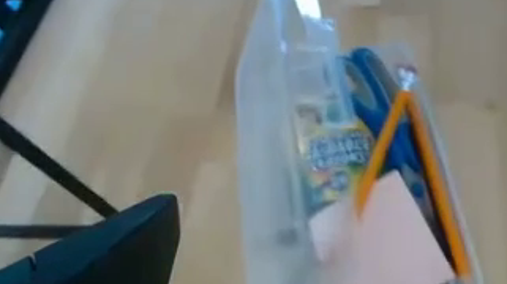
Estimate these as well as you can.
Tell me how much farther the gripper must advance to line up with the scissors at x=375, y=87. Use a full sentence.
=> For the fingertips to be even with the scissors at x=375, y=87, the arm must advance 279 mm.
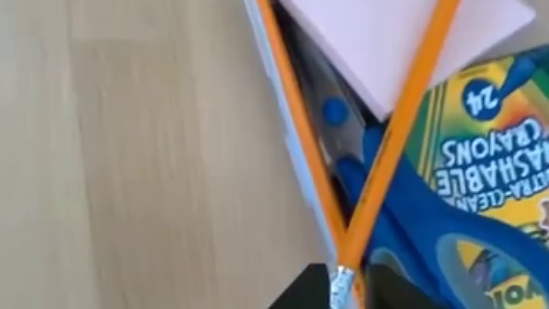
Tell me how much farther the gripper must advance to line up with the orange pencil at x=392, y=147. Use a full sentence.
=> For the fingertips to be even with the orange pencil at x=392, y=147, the arm must advance 63 mm.
